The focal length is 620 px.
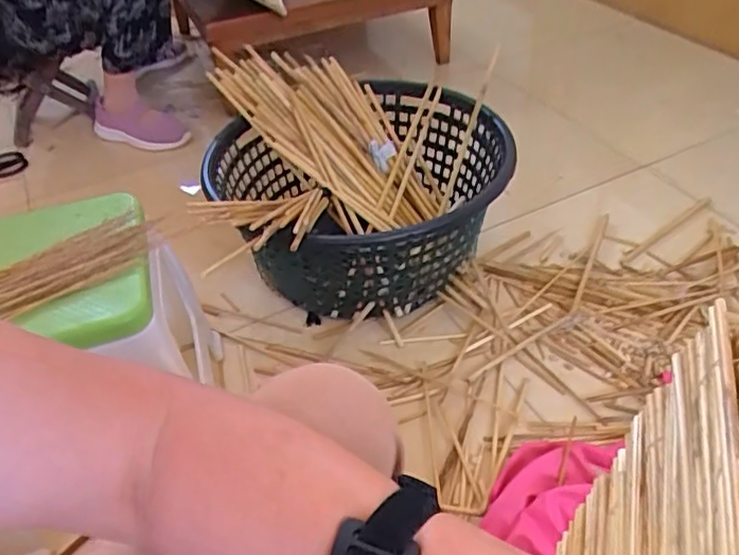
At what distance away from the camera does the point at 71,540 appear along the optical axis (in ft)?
2.586

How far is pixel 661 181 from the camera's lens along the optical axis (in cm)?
132.1

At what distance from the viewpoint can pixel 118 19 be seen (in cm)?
130.0

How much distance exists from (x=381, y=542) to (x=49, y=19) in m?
1.375

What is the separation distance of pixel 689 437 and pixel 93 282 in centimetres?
58.0

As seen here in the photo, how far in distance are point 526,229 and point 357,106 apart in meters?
0.428

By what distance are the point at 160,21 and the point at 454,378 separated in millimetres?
1020

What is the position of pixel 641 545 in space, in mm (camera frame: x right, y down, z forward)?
(192, 189, 440)

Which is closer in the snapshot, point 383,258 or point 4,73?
point 383,258

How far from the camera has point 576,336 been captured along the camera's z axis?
101.0 cm

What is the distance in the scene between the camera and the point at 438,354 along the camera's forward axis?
102.8 centimetres

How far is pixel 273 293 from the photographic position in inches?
44.06

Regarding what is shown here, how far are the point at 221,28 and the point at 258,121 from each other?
30.4cm

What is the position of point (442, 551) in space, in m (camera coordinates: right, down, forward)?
(0.031, 0.115, 0.262)

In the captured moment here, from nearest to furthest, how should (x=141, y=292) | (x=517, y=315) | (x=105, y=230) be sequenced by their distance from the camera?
(x=141, y=292)
(x=105, y=230)
(x=517, y=315)

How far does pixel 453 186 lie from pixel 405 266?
0.323 meters

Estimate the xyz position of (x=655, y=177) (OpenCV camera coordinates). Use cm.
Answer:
(61.1, -21.3, 132.9)

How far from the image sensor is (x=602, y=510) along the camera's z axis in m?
0.553

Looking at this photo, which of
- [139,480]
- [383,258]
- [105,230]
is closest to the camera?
[139,480]

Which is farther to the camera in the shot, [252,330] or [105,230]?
[252,330]

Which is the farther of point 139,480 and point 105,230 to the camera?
point 105,230

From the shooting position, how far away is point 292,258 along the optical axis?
986 millimetres

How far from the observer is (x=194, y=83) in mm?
1822
